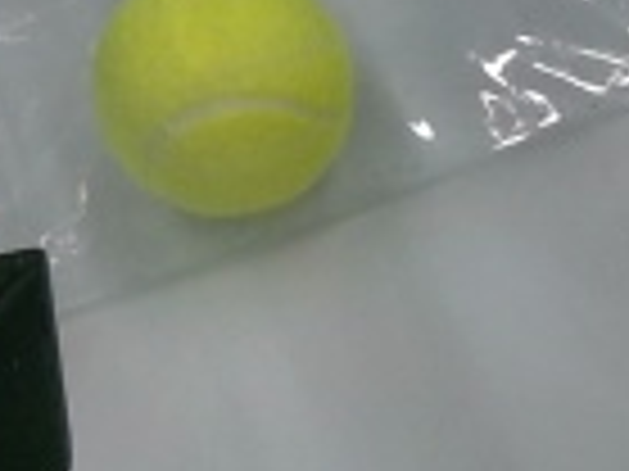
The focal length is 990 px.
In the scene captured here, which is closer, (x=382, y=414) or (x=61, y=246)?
(x=382, y=414)

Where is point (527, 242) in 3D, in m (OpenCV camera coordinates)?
(0.061, 0.002, 0.277)

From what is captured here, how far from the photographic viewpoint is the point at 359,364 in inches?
10.45

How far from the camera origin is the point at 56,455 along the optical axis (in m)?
0.087

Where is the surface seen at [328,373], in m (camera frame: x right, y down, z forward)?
(0.005, 0.037, 0.265)

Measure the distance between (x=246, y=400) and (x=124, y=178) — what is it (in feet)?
0.250

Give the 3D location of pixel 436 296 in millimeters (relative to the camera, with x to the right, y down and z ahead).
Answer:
(35, 17, 272)

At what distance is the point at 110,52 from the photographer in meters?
0.247

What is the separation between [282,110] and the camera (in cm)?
23.7

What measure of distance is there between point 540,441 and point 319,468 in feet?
0.190

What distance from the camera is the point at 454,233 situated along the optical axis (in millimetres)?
280

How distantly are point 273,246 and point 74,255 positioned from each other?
55 mm

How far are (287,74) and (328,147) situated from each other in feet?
0.084

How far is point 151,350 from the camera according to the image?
0.271 meters

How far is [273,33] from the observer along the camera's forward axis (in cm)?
23.9

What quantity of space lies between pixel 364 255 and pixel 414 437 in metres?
0.053

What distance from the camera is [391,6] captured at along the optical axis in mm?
315

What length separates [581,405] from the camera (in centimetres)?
25.6

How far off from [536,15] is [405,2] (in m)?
0.043

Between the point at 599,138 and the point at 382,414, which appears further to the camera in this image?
the point at 599,138
